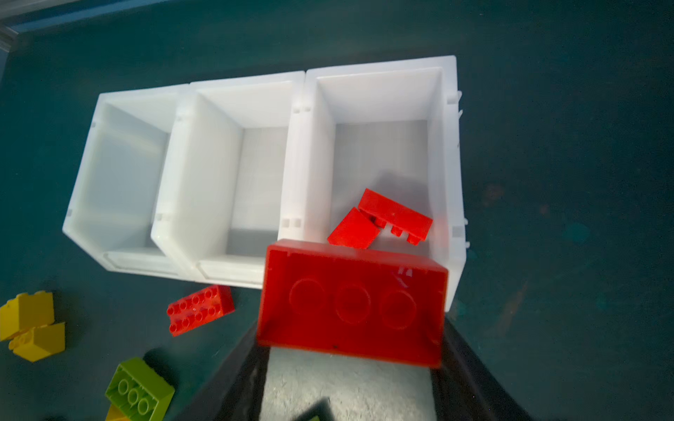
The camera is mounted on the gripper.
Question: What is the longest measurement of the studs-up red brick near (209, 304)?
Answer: 6.8 centimetres

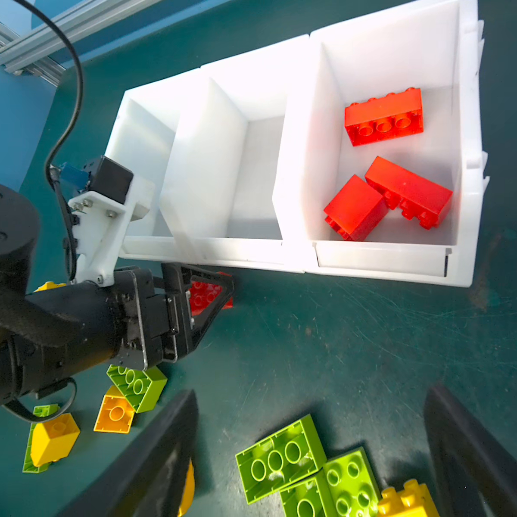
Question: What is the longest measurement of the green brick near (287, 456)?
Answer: 6.9 centimetres

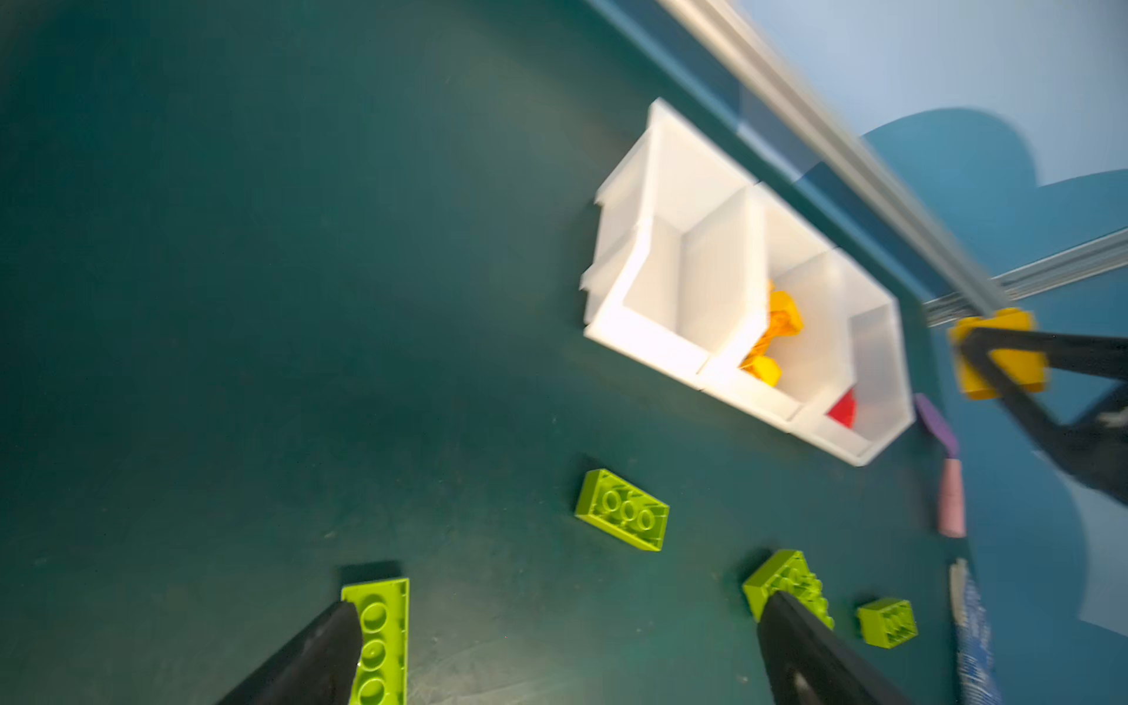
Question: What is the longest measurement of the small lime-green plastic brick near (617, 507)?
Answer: 7.0 centimetres

